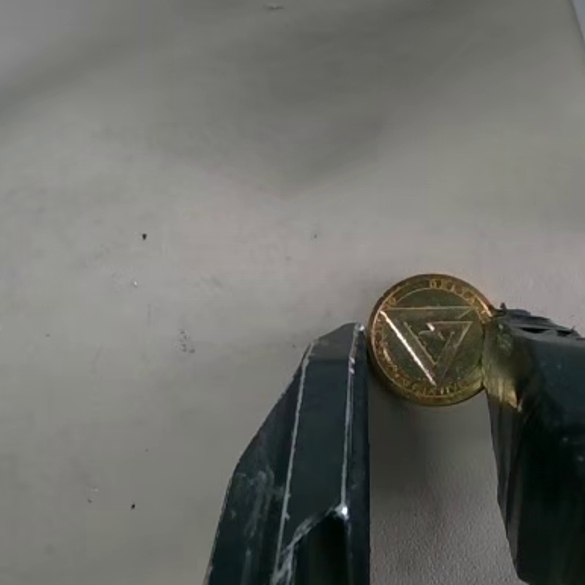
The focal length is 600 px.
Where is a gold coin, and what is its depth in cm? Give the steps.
Location: (426, 340)
Endpoints: (418, 403), (436, 275)
Span in pixels = sqrt((436 - 418)^2 + (403 - 275)^2) = 129 px
Real span: about 2.2 cm
Distance = focal length * real span / span in pixels = 600 * 2.2 / 129 = 10.2 cm
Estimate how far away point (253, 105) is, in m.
0.12
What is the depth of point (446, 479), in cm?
9.5
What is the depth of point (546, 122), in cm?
12.1
